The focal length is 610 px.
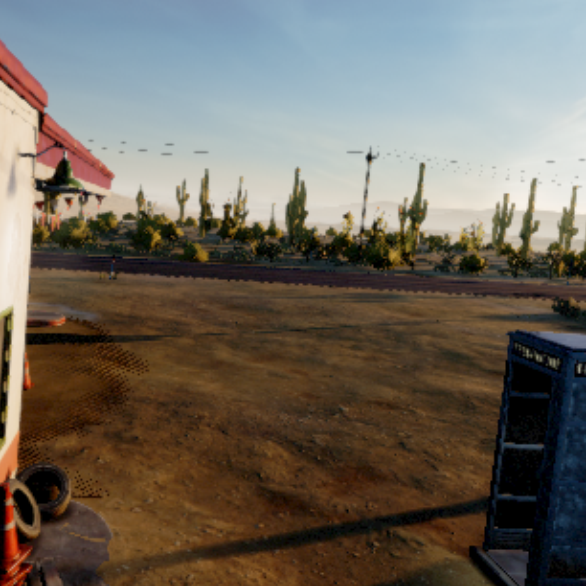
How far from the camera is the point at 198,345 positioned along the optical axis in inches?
666

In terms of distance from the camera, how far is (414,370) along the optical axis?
16.6 m

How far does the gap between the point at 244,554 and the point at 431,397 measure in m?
8.15

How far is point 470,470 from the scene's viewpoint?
10.5 metres

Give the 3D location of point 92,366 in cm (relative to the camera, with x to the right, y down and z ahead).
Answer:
(-470, 169, 1379)

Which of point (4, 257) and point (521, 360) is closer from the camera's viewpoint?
point (4, 257)

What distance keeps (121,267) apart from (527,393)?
1030 inches

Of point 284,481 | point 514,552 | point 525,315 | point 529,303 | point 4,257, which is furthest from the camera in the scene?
point 529,303

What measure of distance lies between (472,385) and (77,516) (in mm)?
10662

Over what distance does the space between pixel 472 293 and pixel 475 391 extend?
19.4 m

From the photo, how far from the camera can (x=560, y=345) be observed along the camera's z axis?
261 inches

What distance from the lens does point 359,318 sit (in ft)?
75.6

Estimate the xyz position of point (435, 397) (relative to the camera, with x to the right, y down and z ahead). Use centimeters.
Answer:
(300, 225, 1437)

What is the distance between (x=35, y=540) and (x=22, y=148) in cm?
433

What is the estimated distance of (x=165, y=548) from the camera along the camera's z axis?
6815 millimetres

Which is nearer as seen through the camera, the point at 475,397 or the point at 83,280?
the point at 475,397

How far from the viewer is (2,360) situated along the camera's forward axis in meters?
6.43

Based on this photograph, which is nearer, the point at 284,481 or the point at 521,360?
the point at 521,360

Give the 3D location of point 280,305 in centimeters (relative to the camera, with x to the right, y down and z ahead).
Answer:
(-65, 42, 2407)

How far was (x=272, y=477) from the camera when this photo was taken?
9109mm

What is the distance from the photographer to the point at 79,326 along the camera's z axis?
1782 centimetres

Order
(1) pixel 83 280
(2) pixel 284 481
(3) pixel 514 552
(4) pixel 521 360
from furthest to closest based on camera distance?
1. (1) pixel 83 280
2. (2) pixel 284 481
3. (3) pixel 514 552
4. (4) pixel 521 360

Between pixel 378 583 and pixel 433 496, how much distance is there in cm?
263
